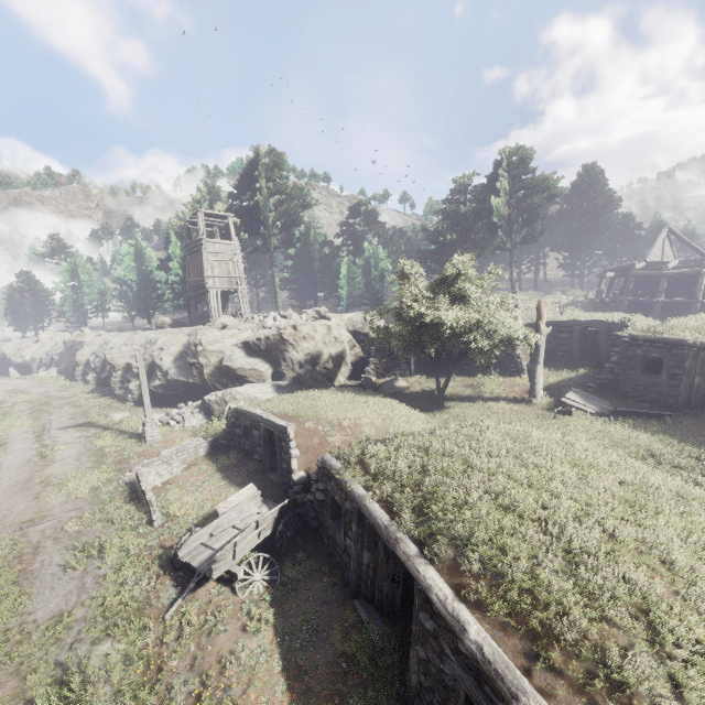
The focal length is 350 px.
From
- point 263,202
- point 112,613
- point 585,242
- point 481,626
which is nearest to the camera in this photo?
point 481,626

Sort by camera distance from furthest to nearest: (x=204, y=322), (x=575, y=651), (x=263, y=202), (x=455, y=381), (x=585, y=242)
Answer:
(x=585, y=242) > (x=263, y=202) > (x=204, y=322) > (x=455, y=381) > (x=575, y=651)

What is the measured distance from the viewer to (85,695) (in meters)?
6.61

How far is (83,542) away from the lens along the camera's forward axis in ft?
35.6

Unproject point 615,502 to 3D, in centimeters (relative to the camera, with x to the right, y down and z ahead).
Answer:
(504, 288, 676)

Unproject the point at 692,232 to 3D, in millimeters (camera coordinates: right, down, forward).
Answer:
(48384, -17017, 50188)

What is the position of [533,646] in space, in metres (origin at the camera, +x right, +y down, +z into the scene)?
(2.42, 3.93, 4.71)

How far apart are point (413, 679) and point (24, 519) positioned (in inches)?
530

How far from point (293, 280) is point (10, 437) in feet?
99.3

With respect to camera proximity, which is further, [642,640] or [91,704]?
[91,704]

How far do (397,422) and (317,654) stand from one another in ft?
27.6

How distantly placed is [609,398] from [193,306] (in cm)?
2921

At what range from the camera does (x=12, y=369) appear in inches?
1715

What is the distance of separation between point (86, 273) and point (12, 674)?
53262mm

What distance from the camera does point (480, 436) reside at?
9781mm

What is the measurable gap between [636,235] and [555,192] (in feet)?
124

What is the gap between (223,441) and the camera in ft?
55.5

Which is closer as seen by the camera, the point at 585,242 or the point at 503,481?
the point at 503,481

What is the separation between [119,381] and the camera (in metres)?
25.5

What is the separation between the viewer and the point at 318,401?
594 inches

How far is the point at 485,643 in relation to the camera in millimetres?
4883

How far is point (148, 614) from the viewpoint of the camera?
8.60m

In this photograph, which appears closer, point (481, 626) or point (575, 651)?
point (575, 651)
